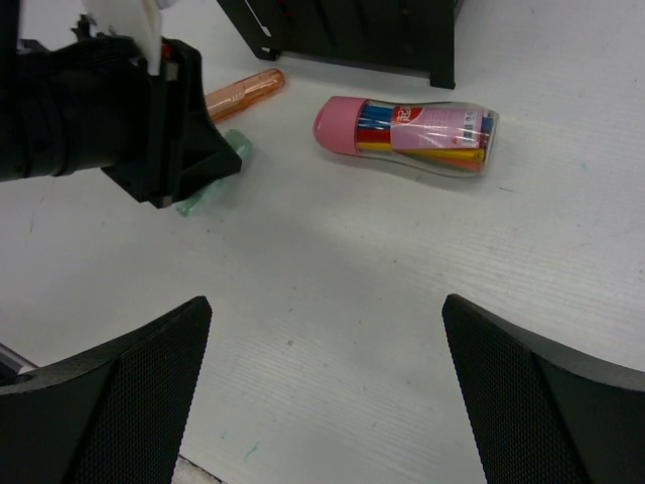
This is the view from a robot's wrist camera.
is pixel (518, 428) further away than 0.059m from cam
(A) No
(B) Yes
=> B
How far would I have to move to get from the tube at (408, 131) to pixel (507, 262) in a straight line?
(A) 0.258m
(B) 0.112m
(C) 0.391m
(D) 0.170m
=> B
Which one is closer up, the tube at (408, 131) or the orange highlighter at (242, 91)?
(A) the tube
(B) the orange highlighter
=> A
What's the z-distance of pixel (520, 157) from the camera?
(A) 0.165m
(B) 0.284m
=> B
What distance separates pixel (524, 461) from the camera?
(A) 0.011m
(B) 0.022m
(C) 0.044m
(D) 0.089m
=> D
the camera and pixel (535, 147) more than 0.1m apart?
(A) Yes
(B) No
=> A
